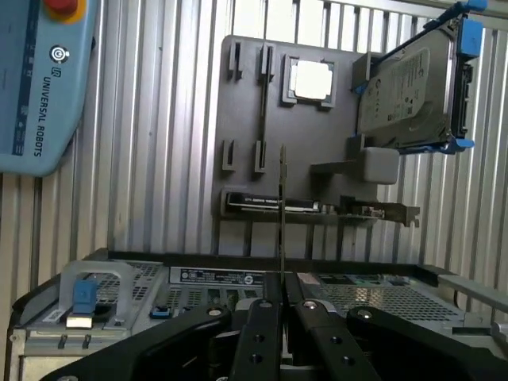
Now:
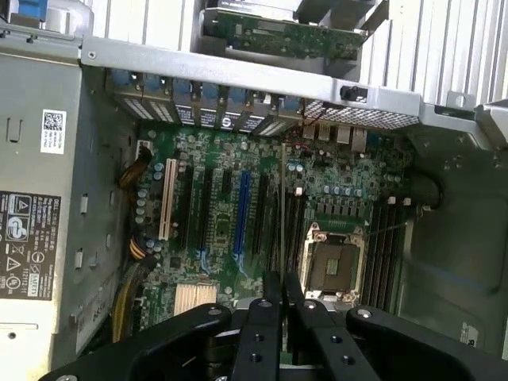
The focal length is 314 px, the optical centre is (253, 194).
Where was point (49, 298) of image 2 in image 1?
out of view
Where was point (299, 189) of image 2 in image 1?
hidden
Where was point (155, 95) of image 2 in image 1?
hidden
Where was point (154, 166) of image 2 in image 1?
hidden
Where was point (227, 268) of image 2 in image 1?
out of view
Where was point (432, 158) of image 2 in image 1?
hidden
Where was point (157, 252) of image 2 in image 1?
out of view
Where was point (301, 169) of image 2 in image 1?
hidden
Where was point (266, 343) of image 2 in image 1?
on the gripper
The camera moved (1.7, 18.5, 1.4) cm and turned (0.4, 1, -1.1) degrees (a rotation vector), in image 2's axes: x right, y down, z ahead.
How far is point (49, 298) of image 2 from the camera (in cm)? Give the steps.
Match in image 1: out of view, so can't triangulate
Depth ≈ 19.4 cm
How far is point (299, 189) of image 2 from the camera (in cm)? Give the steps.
Match in image 1: hidden, so can't triangulate
Depth ≈ 34.8 cm
